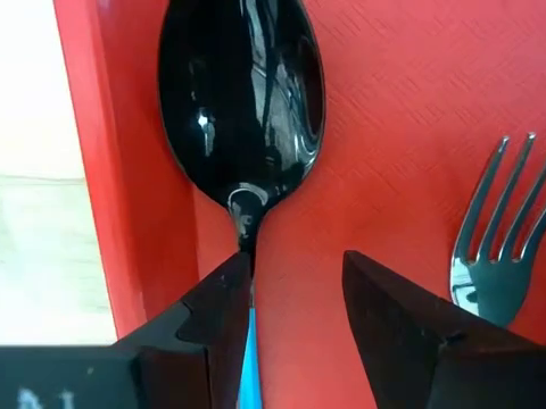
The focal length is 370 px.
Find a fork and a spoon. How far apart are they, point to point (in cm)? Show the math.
Fork: pixel (489, 282), depth ≈ 11.5 cm
Spoon: pixel (241, 73), depth ≈ 9.3 cm
Gap across the image ≈ 9.6 cm
Depth gap = 11.5 - 9.3 = 2.2 cm
Straight-line distance = sqrt(gap across the image^2 + depth gap^2) = sqrt(9.6^2 + 2.2^2) = 9.8 cm
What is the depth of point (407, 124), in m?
0.102
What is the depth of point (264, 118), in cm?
9.6
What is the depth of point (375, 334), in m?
0.081
